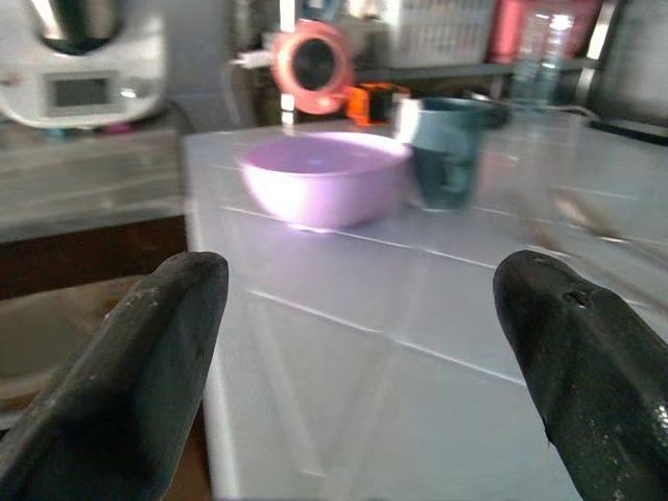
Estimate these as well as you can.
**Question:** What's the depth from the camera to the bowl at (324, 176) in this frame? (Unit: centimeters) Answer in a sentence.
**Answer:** The distance between the lens and the bowl at (324, 176) is 31.6 centimeters.

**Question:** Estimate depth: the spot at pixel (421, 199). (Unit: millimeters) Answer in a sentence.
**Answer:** The camera sees the spot at pixel (421, 199) at a depth of 401 millimeters.

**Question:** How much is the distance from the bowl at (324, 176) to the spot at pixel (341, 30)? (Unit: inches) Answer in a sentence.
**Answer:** A string stretched from the bowl at (324, 176) to the spot at pixel (341, 30) would measure 22.5 inches.

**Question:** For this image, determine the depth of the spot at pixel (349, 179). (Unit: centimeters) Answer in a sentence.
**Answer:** The spot at pixel (349, 179) is at a depth of 32.2 centimeters.

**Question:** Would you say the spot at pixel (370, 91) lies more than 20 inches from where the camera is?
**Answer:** yep

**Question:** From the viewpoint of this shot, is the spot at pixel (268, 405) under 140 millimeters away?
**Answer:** nope

